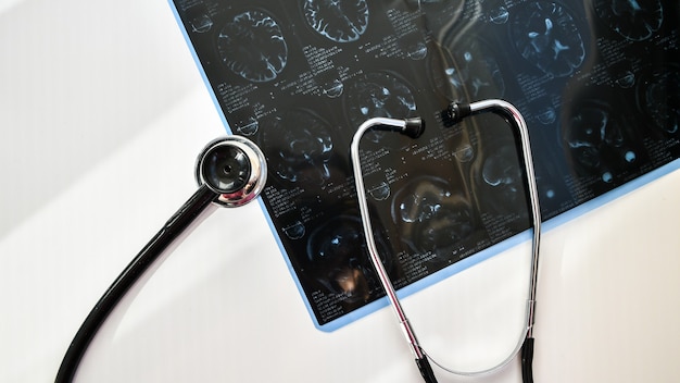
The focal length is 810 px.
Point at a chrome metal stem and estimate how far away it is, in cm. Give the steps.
Location: (369, 231)
Edges: (361, 124), (417, 357)
Span in the image = √((417 − 361)² + (357 − 124)²) = 240 px
Physical span ≈ 15.4 cm
Depth = focal length × physical span ÷ span in the image = 810 × 15.4 ÷ 240 = 52.0 cm
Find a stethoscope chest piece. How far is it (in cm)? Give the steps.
Location: (231, 170)
Edges: (205, 147), (259, 194)
Span in the image = √((259 − 205)² + (194 − 147)²) = 72 px
Physical span ≈ 4.4 cm
Depth = focal length × physical span ÷ span in the image = 810 × 4.4 ÷ 72 = 49.5 cm
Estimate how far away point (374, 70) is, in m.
0.552
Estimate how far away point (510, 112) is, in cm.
55.3
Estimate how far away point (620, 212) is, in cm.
56.5
